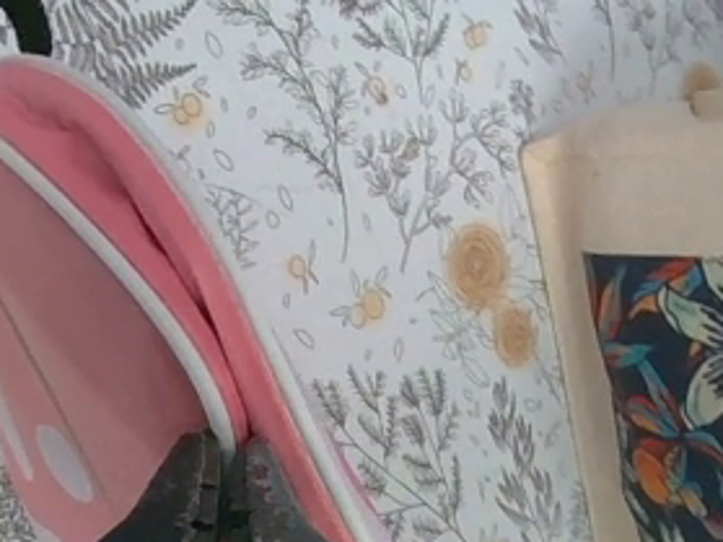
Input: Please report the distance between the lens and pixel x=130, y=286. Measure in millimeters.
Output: Approximately 138 millimeters
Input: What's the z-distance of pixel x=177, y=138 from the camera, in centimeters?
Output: Approximately 38.5 centimeters
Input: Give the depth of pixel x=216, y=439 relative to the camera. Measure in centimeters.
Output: Approximately 14.0 centimeters
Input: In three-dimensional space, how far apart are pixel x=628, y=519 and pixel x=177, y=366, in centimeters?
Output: Approximately 42.2 centimeters
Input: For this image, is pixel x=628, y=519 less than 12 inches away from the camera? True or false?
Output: False
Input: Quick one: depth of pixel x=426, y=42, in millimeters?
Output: Approximately 469 millimeters
